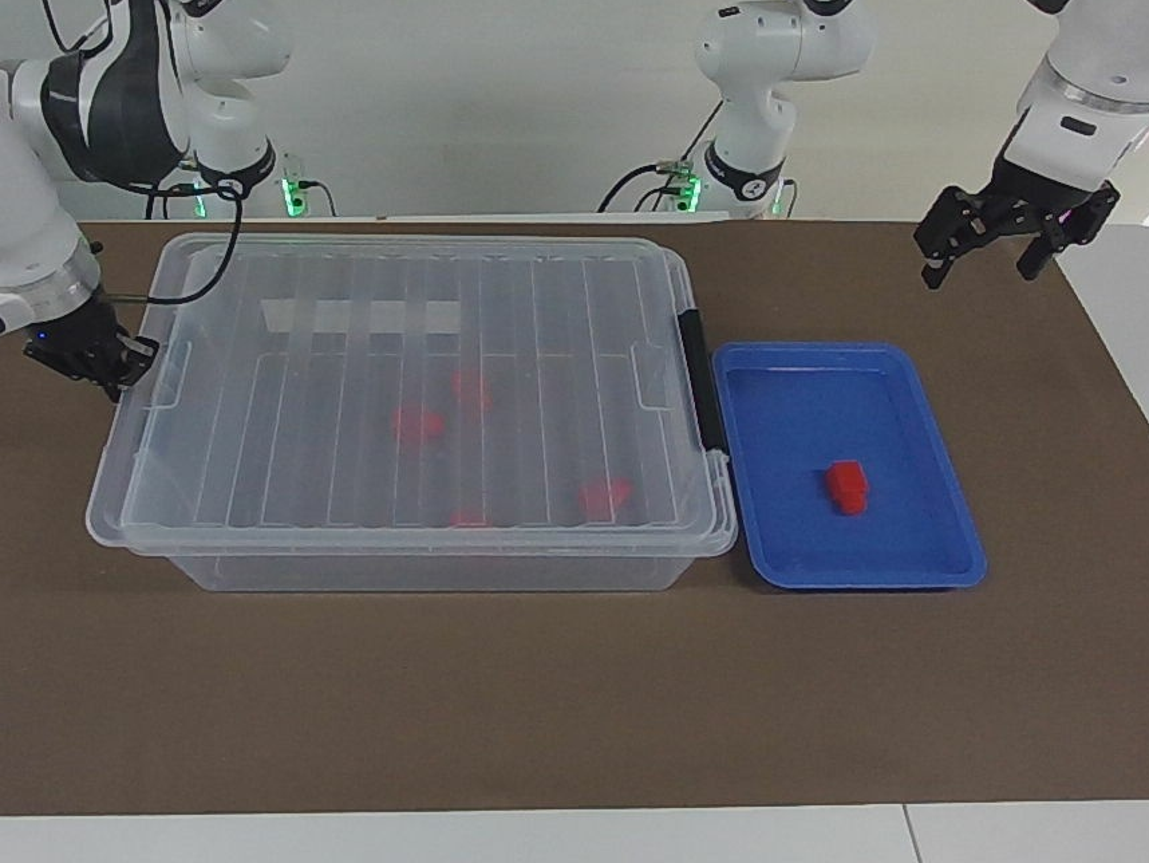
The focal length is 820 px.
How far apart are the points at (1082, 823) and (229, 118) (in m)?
1.313
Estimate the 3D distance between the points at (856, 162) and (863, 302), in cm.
98.1
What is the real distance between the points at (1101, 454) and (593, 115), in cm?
119.6
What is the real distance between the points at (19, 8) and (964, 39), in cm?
191.0
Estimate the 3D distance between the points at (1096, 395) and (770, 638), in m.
0.593
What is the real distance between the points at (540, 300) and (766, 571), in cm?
39.2
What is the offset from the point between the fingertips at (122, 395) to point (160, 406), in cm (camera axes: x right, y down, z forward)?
4.4, 1.1, -1.2
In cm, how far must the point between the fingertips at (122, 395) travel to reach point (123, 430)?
5.4
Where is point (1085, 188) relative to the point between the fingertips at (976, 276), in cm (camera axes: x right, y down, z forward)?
-3.7, -3.7, -18.9
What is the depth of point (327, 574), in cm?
91.8
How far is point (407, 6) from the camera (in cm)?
161.8
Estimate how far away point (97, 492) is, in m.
0.767
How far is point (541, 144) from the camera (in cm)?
190.9
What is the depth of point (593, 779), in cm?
80.2
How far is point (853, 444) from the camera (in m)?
1.025
